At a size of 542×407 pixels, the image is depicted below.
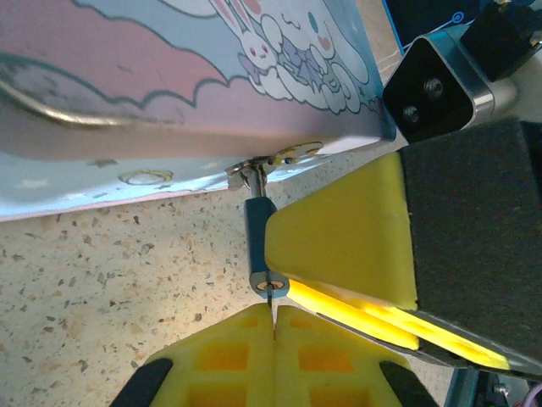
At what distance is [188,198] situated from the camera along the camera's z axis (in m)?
0.15

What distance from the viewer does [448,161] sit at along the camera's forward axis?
0.218 feet

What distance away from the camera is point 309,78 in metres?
0.11

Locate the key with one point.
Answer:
(269, 300)

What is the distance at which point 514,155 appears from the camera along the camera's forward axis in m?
0.06

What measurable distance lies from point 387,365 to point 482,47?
115mm

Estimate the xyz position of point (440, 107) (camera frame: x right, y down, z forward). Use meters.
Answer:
(0.069, -0.039, 0.132)

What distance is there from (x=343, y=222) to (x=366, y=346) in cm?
2.6

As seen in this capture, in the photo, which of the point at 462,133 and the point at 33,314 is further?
the point at 33,314

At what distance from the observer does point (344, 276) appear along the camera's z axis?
0.232ft

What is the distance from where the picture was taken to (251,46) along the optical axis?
87 mm

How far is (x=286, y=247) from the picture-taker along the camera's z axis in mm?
84

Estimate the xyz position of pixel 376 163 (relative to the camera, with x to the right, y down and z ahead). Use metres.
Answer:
(0.023, -0.009, 0.072)

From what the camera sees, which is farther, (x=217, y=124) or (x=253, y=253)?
(x=253, y=253)

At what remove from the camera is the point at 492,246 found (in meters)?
0.06

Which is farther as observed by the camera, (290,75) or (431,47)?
(431,47)

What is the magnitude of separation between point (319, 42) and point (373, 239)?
8.3cm

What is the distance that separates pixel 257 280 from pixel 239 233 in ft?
0.26
